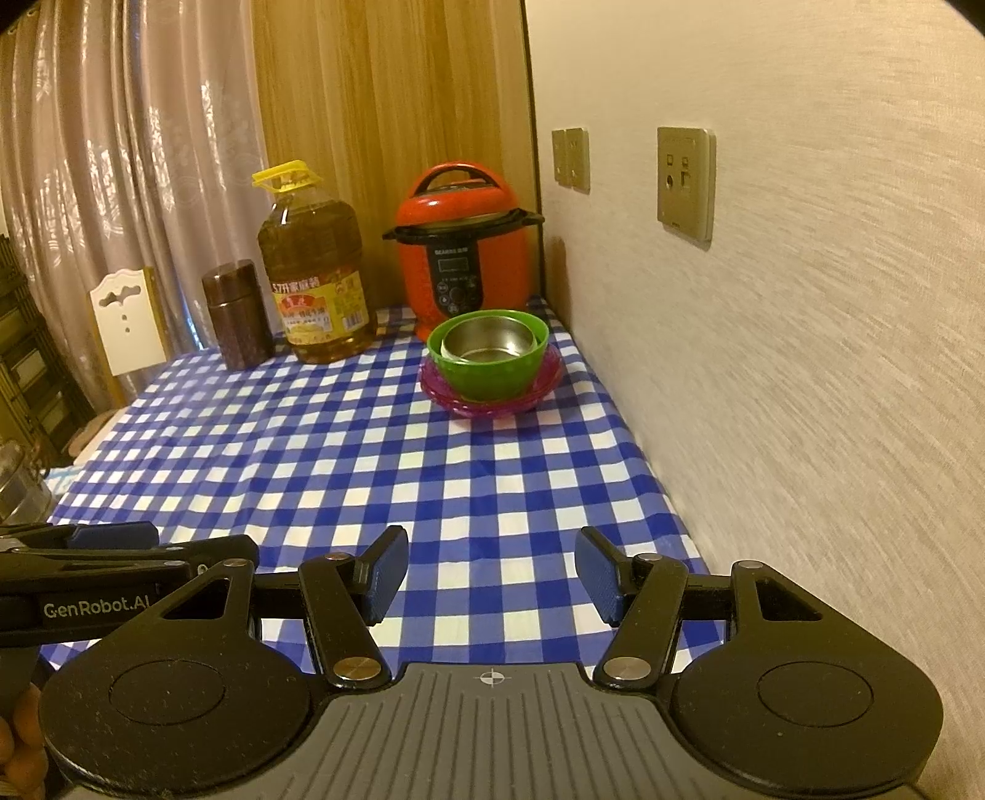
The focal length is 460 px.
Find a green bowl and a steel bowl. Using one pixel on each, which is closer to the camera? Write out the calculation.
Green bowl: pixel (484, 381), depth ≈ 53.2 cm
Steel bowl: pixel (480, 340), depth ≈ 61.0 cm
Comparison: 53.2 < 61.0
Answer: green bowl
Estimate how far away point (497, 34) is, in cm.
62.6
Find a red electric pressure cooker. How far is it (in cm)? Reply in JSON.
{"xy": [460, 237], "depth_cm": 63.2}
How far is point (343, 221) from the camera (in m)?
0.680
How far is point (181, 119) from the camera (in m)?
1.209
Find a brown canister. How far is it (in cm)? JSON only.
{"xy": [234, 295], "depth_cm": 73.4}
